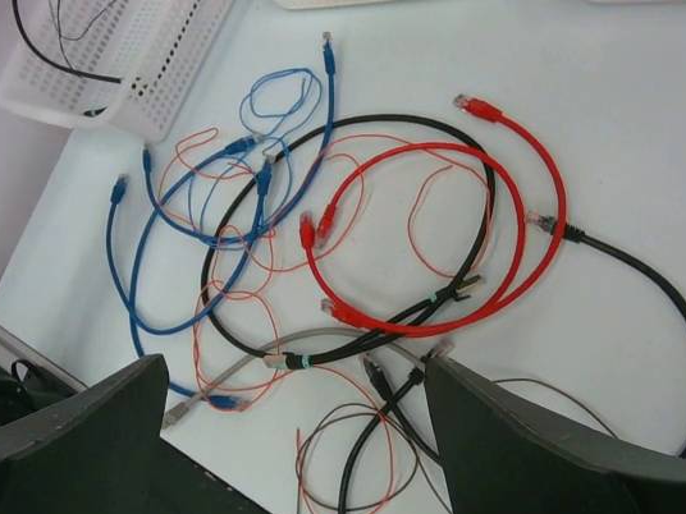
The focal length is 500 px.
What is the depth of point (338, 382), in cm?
43.7
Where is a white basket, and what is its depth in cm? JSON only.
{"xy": [152, 44], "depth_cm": 53.1}
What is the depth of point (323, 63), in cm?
54.3
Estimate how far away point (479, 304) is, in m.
0.40
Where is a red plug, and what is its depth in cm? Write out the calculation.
Position in the image: (476, 108)
Edge pixels: (454, 98), (501, 117)
Apparent size = √((501 − 454)² + (117 − 98)²) = 51 px
Actual size ≈ 4.6 cm
Depth = focal length × actual size / apparent size = 500 × 4.6 / 51 = 45.1 cm
